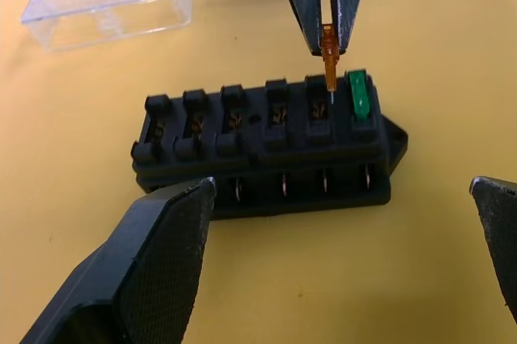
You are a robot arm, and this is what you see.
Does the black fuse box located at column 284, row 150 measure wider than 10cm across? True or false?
False
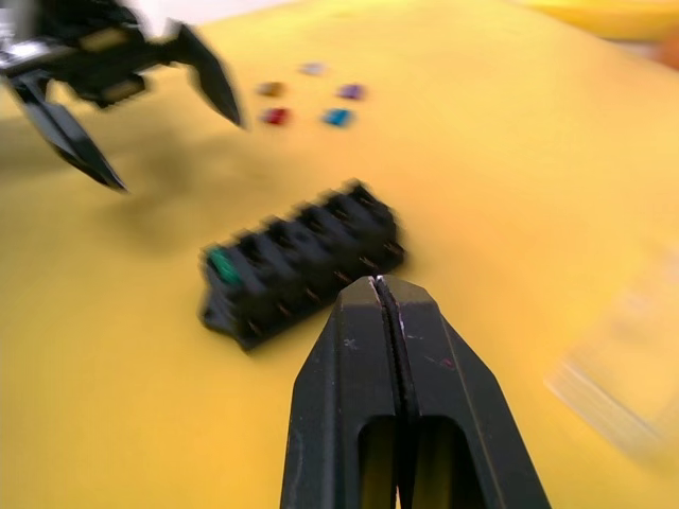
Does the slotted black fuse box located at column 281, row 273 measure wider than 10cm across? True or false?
False
